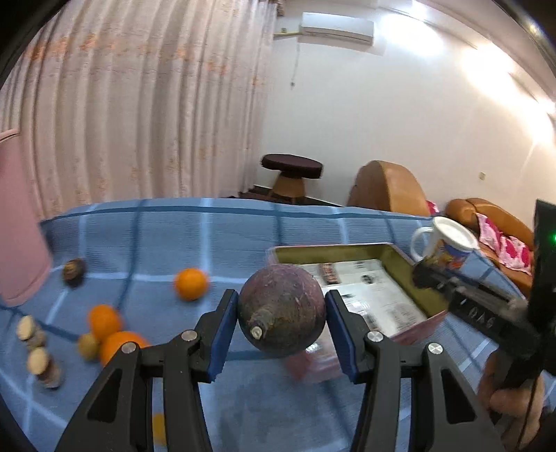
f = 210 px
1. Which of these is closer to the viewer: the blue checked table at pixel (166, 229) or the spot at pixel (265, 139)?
the blue checked table at pixel (166, 229)
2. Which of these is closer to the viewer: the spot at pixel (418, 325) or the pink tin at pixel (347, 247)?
the spot at pixel (418, 325)
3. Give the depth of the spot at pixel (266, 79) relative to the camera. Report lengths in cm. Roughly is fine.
~191 cm
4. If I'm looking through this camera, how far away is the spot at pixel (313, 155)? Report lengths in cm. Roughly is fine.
~237 cm
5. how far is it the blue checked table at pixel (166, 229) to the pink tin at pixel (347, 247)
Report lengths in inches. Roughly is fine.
~10 in
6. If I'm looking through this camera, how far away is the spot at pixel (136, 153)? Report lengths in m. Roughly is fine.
~0.90 m
